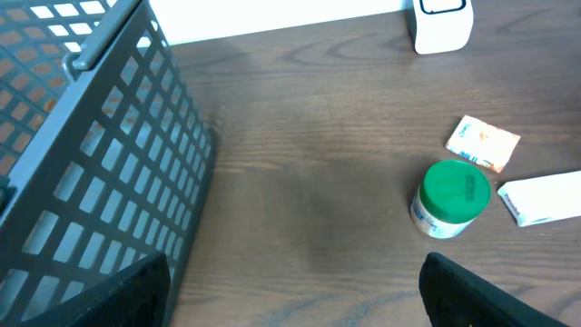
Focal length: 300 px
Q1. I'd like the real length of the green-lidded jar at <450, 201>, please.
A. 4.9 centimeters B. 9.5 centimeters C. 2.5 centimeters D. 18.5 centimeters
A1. B.

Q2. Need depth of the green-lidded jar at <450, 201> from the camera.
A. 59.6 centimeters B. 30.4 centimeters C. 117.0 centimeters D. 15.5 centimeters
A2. B.

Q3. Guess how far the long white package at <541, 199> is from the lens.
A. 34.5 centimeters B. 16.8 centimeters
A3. A.

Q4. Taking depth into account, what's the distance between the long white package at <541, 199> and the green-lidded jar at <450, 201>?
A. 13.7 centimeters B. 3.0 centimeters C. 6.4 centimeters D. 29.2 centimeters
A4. A.

